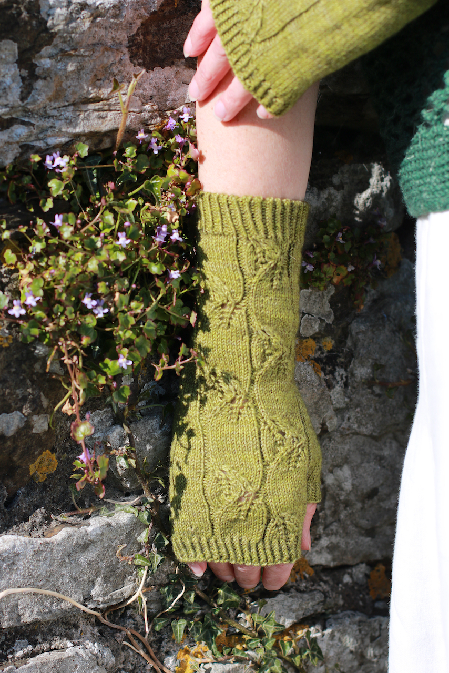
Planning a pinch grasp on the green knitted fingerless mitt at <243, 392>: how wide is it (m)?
0.078 metres

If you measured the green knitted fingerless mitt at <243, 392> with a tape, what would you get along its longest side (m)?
0.240 metres

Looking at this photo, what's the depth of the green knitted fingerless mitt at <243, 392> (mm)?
387 millimetres

